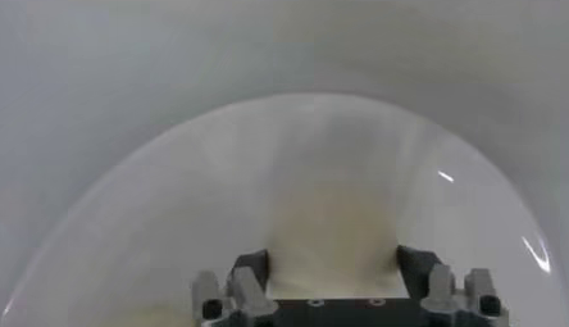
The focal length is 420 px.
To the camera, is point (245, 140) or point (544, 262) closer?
point (245, 140)

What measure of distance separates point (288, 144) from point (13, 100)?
141 millimetres

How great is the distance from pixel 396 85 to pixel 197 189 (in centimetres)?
13.3

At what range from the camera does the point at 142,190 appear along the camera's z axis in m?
0.21

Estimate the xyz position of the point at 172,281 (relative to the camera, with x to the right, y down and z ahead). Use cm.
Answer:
(-5.8, 6.1, 22.3)

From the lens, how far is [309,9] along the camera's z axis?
0.25 meters

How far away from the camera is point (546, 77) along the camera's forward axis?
0.27 m

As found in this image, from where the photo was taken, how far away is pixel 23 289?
200 mm

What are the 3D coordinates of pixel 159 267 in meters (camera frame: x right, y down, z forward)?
(-0.064, 0.053, 0.221)

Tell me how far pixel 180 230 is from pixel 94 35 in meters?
0.11

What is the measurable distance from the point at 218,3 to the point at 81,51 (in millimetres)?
77

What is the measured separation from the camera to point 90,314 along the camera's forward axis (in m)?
0.21

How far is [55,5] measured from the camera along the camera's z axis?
22.6 cm

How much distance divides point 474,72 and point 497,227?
9.9cm

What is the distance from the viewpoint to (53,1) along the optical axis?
0.741ft

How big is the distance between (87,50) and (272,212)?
129mm

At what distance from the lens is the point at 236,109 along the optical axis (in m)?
0.21

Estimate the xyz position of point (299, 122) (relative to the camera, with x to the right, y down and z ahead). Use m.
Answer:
(0.008, -0.021, 0.219)

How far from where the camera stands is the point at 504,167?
0.869 feet
